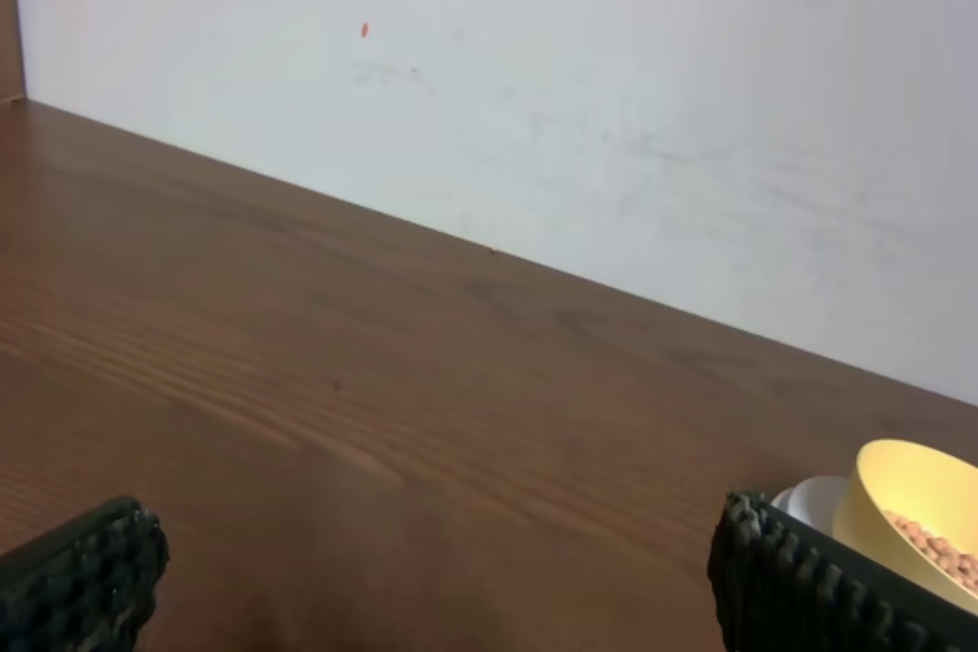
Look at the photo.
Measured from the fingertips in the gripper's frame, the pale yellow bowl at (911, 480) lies 10.4 in right, 5.9 in down and 7.3 in forward.
